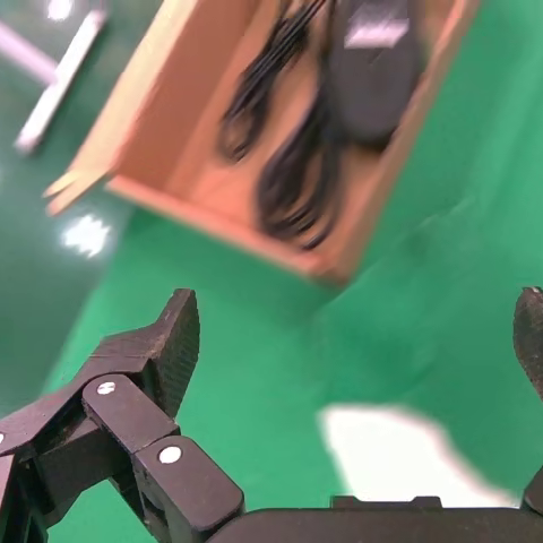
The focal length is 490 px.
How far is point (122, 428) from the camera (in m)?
0.091
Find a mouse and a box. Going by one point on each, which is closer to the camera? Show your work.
Mouse: at (372, 68), depth: about 32.7 cm
Box: at (184, 169), depth: about 37.4 cm
Depths: 32.7 < 37.4
Closer: mouse
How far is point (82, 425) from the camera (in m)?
0.100
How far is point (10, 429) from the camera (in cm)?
9.4
